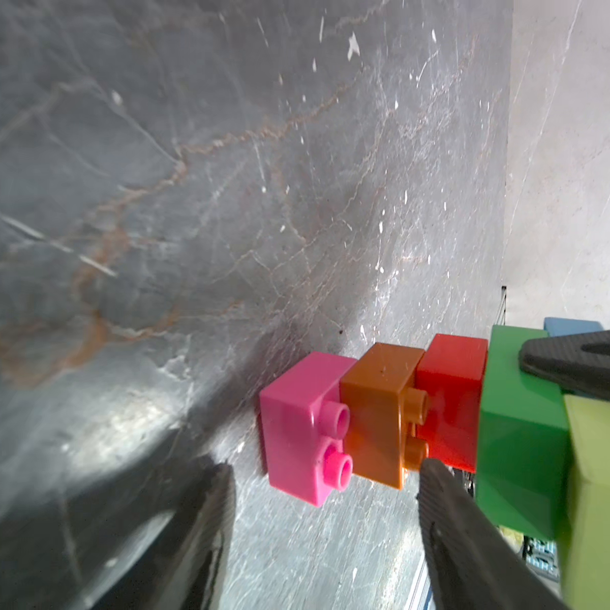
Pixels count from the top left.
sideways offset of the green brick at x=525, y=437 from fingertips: 46 mm to the right
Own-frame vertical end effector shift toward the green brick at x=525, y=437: up
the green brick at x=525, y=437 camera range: 78 mm
